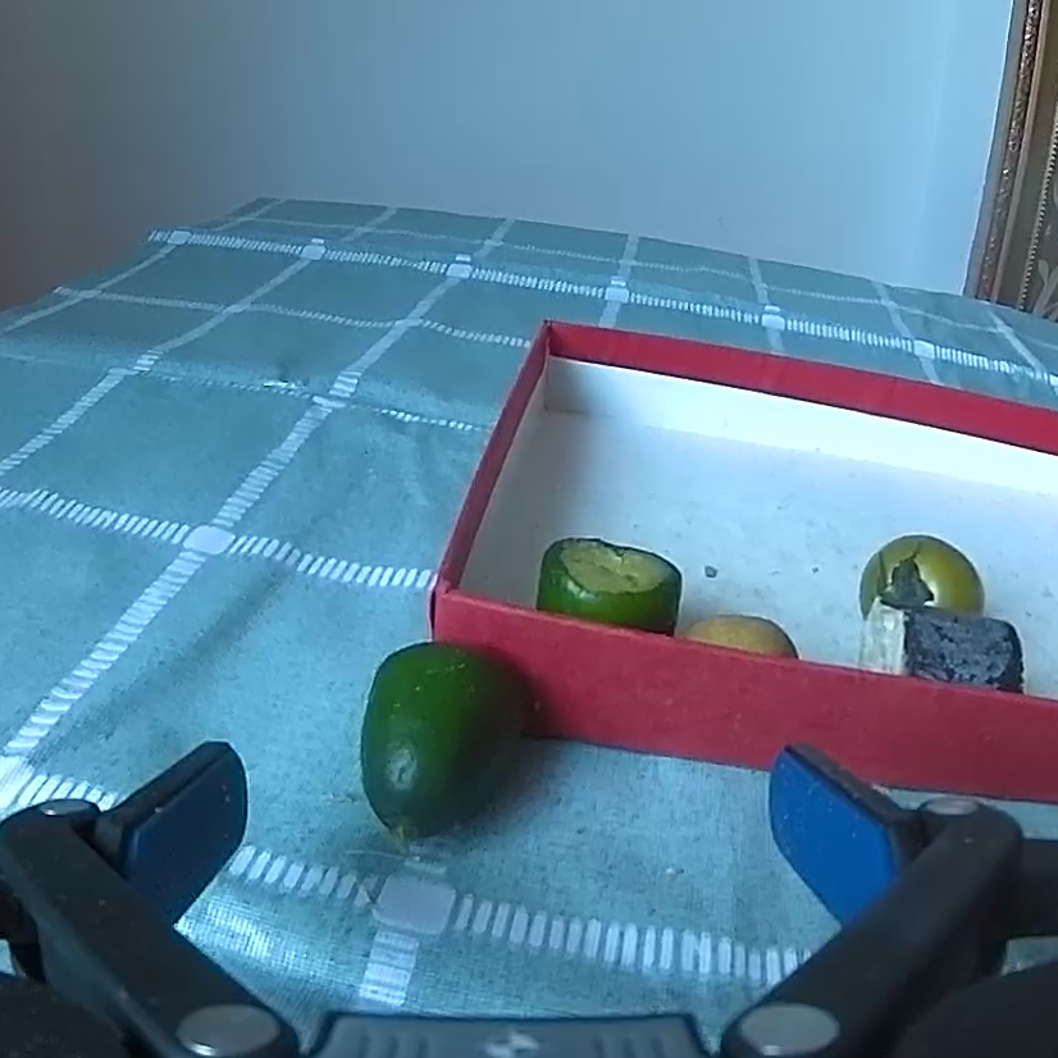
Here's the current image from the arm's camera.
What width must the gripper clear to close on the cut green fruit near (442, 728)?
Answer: 3.0 cm.
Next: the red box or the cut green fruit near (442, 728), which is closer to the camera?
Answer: The cut green fruit.
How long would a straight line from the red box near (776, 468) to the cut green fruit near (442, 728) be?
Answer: 20.0 cm.
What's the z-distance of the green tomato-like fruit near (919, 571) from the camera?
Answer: 22.3 cm.
